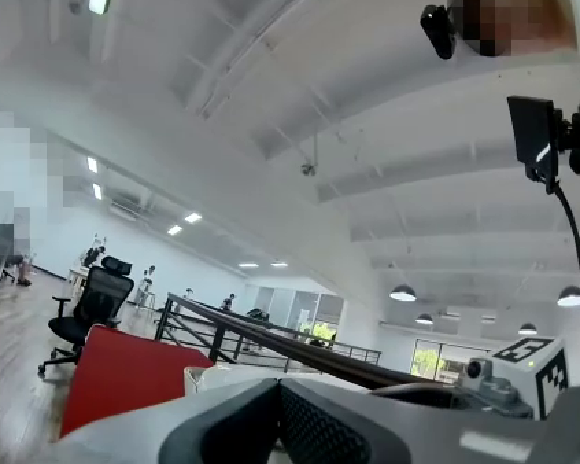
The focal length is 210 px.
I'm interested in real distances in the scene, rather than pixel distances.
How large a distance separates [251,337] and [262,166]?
2881mm

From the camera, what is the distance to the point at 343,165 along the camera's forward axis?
3285 millimetres

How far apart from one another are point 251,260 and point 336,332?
284.8cm

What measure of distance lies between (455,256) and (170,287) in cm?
719.5

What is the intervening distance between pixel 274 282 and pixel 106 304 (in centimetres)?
413.3

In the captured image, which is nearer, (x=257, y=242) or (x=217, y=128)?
(x=217, y=128)

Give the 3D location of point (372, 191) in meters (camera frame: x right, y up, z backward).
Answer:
(1.331, 0.681, -3.349)

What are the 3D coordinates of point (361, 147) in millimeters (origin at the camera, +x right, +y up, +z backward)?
(1009, 1215, -2905)

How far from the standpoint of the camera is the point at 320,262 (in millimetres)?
4100

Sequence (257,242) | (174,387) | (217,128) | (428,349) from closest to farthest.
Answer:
1. (174,387)
2. (217,128)
3. (257,242)
4. (428,349)

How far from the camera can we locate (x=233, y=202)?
9.503 ft

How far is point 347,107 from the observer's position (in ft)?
7.686

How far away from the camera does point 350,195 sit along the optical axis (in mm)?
3587

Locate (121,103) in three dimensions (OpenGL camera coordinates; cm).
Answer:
(-192.3, 164.2, -191.5)

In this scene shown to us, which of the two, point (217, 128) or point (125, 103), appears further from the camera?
point (217, 128)

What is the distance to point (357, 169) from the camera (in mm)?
3305

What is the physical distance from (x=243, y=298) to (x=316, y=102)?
4.721 metres

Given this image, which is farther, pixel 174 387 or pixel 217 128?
pixel 217 128

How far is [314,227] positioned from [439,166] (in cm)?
232.0

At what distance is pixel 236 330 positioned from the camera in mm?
1006

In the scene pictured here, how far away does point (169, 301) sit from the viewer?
2.020m

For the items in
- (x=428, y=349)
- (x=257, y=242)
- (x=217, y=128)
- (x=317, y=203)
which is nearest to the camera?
(x=217, y=128)

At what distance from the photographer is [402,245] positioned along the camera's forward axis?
4.577 meters
